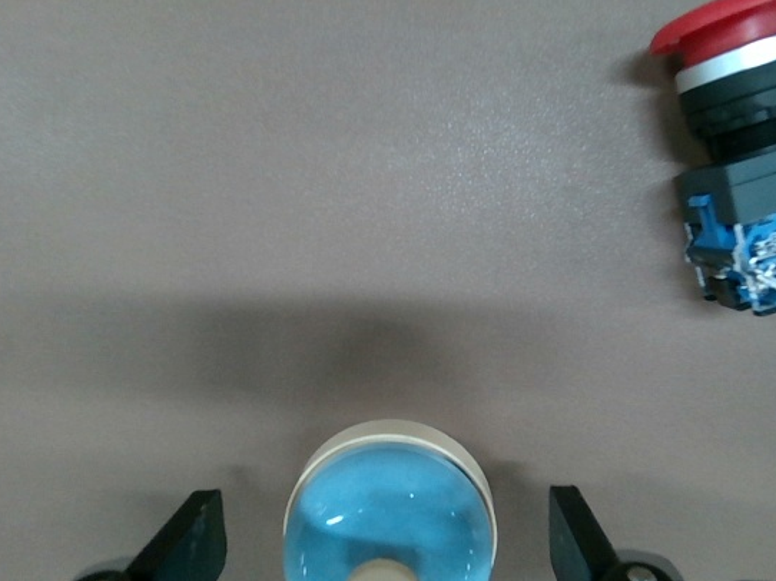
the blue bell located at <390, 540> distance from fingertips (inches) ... 1.1
